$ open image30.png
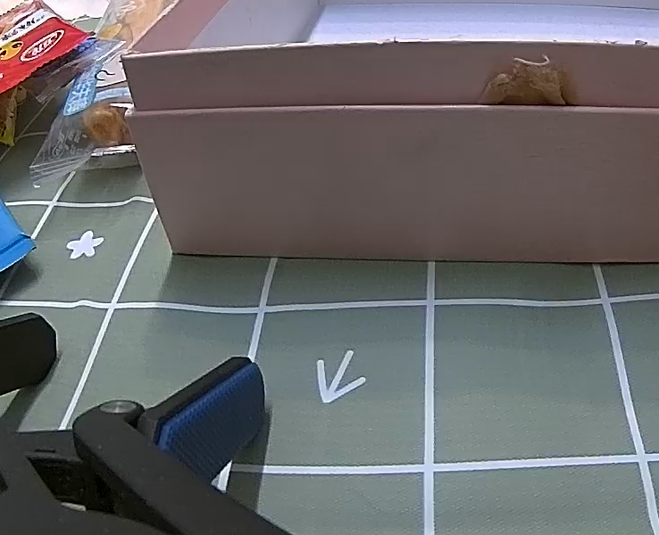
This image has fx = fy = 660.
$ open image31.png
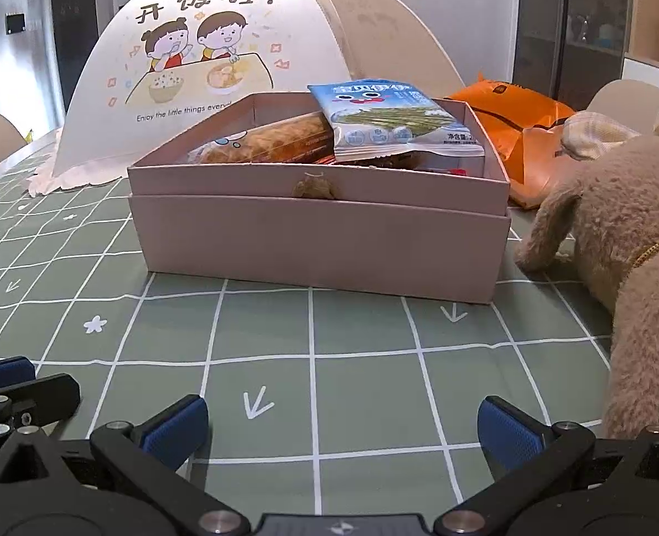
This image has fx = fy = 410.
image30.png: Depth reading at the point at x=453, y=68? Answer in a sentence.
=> The depth is 139 mm.
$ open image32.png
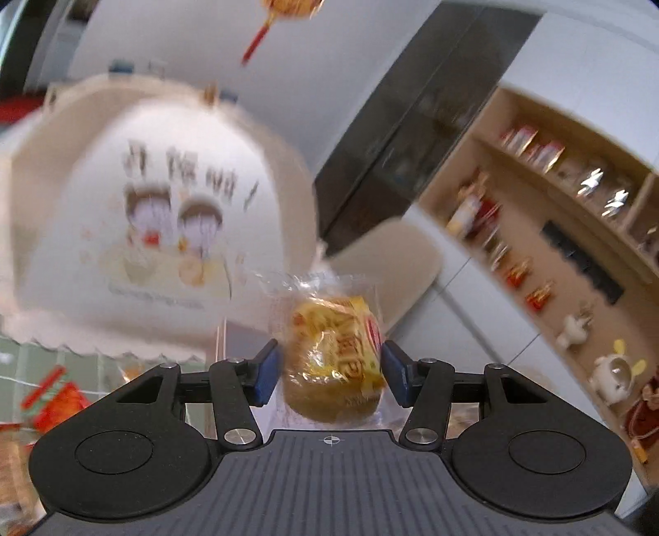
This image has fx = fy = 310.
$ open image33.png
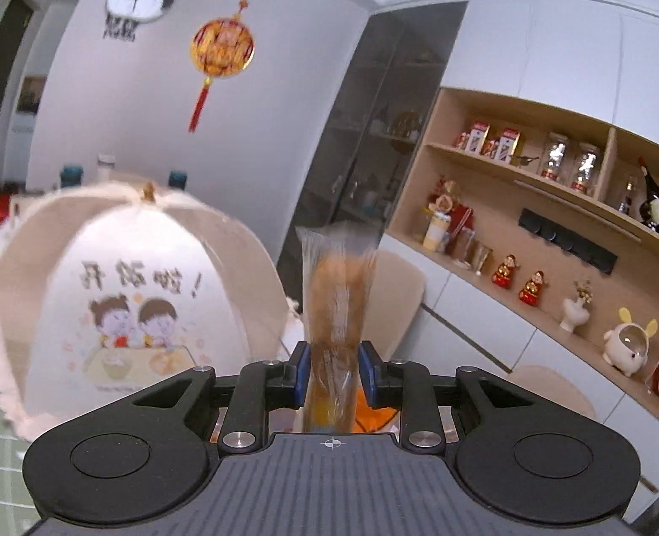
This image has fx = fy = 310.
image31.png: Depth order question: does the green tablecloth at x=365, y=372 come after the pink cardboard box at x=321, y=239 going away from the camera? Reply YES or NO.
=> NO
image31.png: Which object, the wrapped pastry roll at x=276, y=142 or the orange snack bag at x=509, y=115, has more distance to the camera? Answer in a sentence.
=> I'd go with the orange snack bag.
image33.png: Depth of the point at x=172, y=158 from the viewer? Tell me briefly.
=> Around 1580 mm.
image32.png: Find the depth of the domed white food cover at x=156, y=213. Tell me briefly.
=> Estimated at 303 mm.
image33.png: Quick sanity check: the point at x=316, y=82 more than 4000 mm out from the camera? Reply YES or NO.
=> NO
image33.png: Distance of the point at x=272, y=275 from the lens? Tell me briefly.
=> About 714 mm from the camera.
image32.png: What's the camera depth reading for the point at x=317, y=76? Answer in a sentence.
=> It's about 1604 mm away.
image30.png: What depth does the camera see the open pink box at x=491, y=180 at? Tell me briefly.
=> Somewhere near 155 mm.
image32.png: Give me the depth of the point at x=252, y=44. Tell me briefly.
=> Maybe 1325 mm.
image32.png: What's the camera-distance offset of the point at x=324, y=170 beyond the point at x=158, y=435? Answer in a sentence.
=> I'd say 1952 mm.
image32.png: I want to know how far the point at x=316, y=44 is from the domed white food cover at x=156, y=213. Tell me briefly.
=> ~1730 mm
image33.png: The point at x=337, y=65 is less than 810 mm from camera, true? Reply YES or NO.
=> NO
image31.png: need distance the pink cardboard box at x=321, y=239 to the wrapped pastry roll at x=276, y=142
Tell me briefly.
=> Just about 87 mm.
